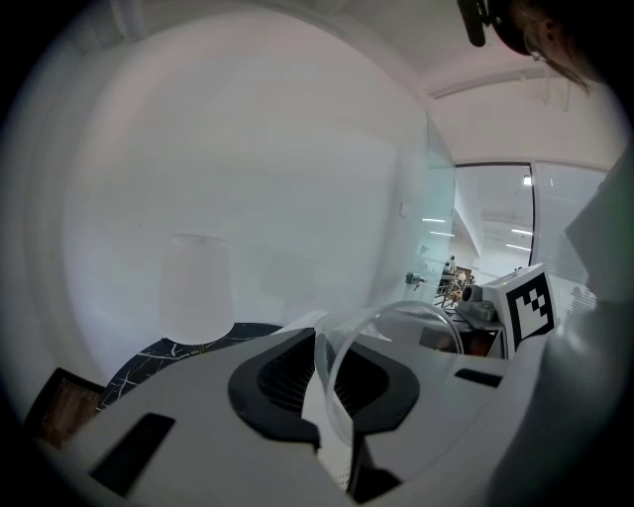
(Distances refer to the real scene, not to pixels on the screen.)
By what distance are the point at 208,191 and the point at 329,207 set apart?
494mm

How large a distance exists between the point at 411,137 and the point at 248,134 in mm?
1169

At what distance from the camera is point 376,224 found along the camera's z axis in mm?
836

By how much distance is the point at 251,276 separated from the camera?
0.561 m

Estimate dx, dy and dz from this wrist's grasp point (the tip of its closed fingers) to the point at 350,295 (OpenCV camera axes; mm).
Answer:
(181, 185, 734)

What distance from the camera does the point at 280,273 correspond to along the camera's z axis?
619mm

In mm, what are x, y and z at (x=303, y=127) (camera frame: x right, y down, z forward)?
(-61, -553, 531)

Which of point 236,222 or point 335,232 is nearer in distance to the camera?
point 236,222

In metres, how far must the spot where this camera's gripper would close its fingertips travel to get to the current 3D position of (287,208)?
0.544

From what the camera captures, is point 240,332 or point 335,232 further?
point 335,232

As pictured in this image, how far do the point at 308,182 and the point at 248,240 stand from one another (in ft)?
1.123

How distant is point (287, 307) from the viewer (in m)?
0.663

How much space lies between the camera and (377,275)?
931mm

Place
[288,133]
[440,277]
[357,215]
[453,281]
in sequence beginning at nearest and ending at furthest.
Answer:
1. [288,133]
2. [357,215]
3. [440,277]
4. [453,281]

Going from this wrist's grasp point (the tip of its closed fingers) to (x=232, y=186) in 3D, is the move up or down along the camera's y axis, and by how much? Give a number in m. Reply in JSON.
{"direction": "up", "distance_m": 0.299}

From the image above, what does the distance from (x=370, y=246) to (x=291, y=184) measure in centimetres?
55.2

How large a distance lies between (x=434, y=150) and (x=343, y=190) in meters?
1.022

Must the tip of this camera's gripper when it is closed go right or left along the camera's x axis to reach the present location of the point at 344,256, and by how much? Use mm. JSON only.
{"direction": "right", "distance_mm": 130}

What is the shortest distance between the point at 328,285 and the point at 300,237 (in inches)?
11.51

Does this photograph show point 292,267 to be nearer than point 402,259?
Yes

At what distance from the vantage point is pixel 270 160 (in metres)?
0.509

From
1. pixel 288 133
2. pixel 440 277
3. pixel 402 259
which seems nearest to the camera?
pixel 288 133

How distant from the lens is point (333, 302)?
792 mm

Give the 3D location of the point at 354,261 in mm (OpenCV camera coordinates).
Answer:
(200, 40, 806)

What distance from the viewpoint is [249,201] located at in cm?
50.8

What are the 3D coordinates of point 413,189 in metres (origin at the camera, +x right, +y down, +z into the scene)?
(0.722, -0.492, 0.963)

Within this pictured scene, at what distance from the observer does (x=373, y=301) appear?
966 millimetres
